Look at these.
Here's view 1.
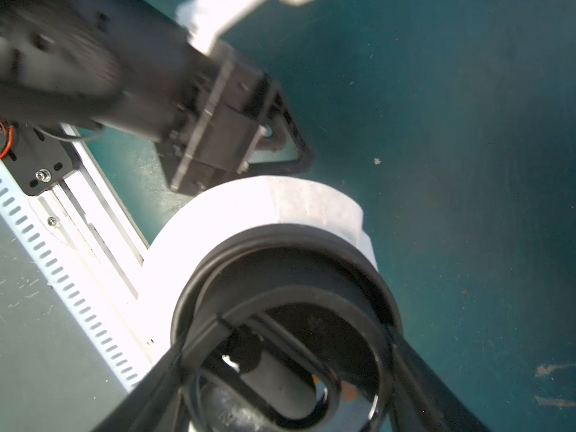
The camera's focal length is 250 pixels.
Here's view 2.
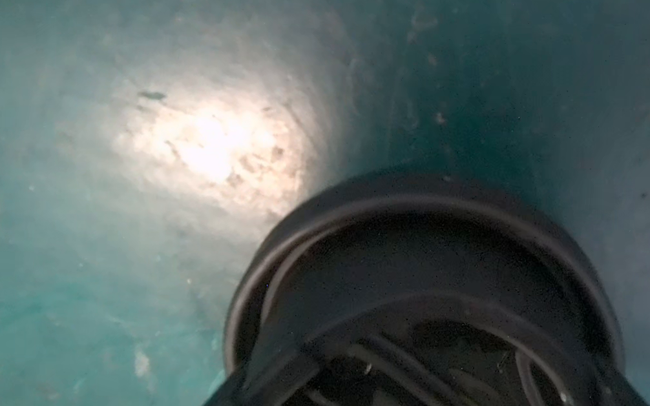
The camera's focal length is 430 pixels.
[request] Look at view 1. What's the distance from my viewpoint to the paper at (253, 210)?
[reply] About 9.5 cm.
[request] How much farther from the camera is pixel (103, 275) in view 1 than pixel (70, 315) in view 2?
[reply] 16.1 cm.
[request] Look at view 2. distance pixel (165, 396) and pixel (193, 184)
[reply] About 5.9 cm.
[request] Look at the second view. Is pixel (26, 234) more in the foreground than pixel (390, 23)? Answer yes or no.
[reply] No.
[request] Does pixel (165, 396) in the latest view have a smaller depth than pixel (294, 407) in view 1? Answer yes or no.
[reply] No.
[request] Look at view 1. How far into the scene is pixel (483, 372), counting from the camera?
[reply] About 30.0 cm.
